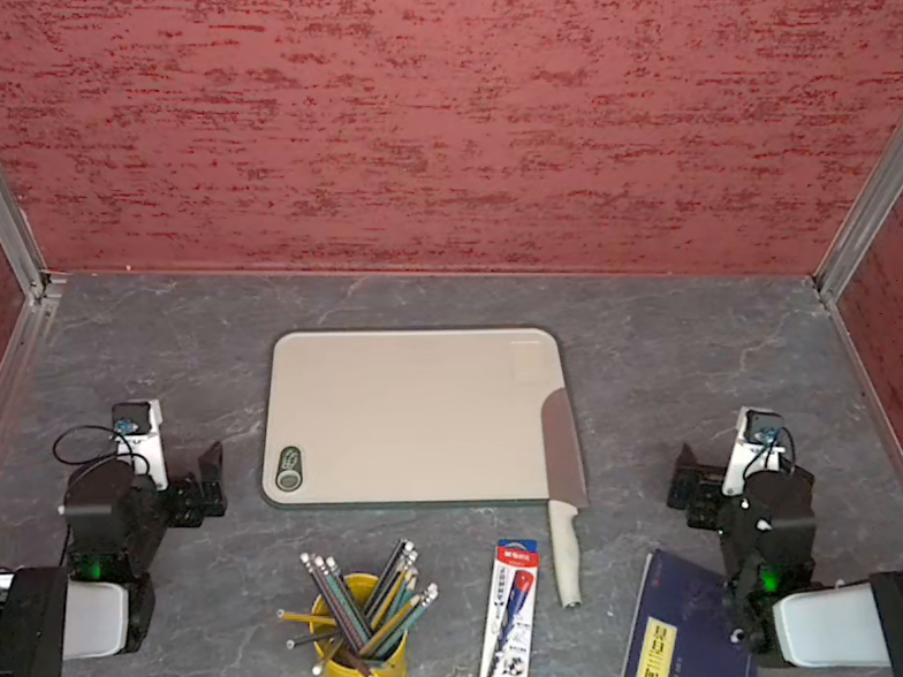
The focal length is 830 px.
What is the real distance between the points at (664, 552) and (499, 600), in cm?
20.2
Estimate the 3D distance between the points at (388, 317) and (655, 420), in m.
0.390
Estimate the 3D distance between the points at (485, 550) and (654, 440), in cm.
27.8
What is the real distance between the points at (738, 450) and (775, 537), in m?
0.136
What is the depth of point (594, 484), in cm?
101.6
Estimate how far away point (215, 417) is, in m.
1.078
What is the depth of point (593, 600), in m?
0.920
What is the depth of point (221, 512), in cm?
88.5
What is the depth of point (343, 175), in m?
1.127
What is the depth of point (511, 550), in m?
0.946
